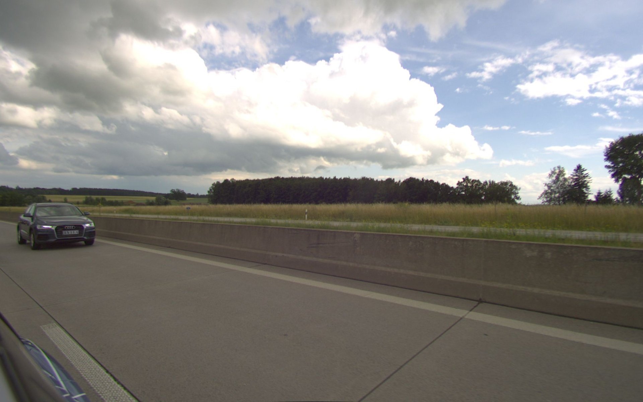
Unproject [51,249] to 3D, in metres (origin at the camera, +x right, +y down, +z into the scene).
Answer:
(-9.15, 1.67, 11.54)

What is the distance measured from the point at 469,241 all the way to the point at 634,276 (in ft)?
6.17

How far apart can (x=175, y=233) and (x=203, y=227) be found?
167cm

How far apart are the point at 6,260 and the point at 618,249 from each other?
13.3m

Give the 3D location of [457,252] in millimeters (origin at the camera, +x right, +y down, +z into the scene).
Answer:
(2246, 804, 5305)

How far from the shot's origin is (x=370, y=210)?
3432cm

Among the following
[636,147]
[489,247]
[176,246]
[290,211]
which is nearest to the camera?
[489,247]

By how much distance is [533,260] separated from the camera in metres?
4.65

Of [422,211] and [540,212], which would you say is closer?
[540,212]

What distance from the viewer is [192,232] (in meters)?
10.6

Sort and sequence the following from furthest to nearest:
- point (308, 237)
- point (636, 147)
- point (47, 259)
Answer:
point (636, 147) > point (47, 259) > point (308, 237)

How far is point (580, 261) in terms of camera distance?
14.2 ft

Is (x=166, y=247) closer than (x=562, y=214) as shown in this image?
Yes

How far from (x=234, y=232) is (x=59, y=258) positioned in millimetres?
5010

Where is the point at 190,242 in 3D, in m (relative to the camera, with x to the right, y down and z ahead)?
(-4.05, 1.31, 10.69)

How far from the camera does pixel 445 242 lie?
5.44 metres

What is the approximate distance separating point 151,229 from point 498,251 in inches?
465

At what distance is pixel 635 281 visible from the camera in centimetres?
394

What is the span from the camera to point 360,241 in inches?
256

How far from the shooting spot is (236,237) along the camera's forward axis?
9.11m

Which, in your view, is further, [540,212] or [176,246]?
[540,212]

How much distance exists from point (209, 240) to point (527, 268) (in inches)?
318

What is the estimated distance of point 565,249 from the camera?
173 inches
